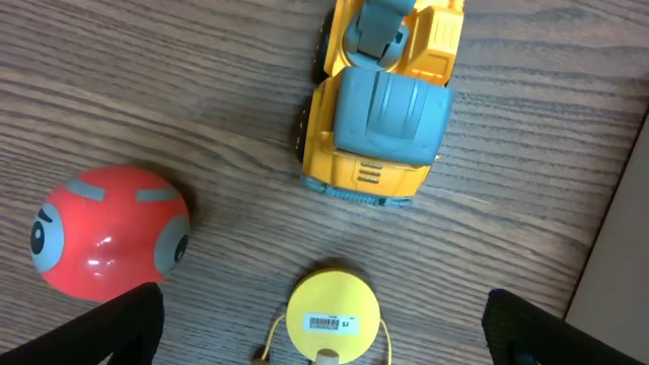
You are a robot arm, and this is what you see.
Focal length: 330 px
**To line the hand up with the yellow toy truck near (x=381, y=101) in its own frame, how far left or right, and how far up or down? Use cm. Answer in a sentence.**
Aligning the claw with the yellow toy truck near (x=381, y=101) in gripper coordinates takes 1.9 centimetres right and 4.8 centimetres up.

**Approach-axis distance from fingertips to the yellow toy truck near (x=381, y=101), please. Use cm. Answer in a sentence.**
The along-axis distance from the fingertips to the yellow toy truck near (x=381, y=101) works out to 4.1 centimetres.

